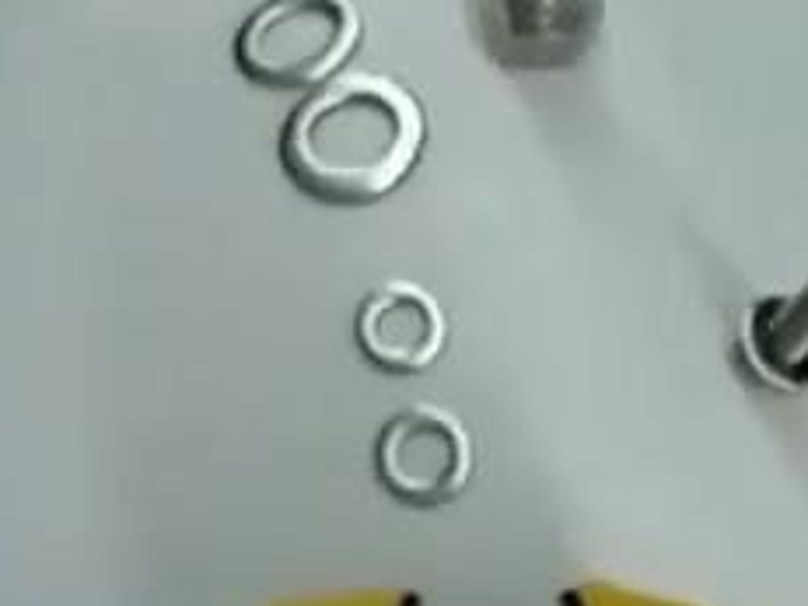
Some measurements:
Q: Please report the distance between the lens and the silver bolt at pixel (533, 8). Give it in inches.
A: Approx. 6.7 in
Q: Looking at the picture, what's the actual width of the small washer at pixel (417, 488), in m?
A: Approx. 0.019 m
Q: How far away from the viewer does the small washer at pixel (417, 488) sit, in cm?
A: Approx. 13.9 cm
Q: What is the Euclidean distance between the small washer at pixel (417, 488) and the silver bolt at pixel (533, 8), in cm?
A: Approx. 11.3 cm
